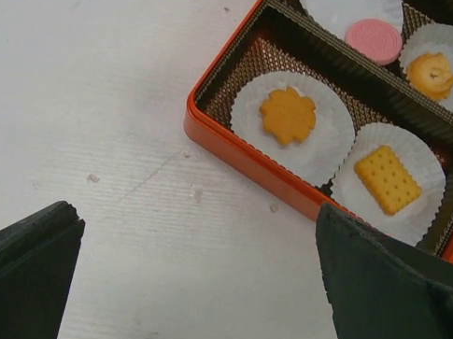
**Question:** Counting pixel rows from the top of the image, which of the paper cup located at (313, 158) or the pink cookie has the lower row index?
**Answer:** the pink cookie

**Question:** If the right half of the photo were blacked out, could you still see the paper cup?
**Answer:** no

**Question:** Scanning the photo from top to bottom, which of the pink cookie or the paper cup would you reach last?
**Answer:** the paper cup

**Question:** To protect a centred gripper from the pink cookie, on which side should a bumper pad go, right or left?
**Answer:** right

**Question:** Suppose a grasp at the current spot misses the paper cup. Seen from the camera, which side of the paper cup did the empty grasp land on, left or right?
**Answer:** left

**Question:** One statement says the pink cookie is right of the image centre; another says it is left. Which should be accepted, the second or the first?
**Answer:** the first

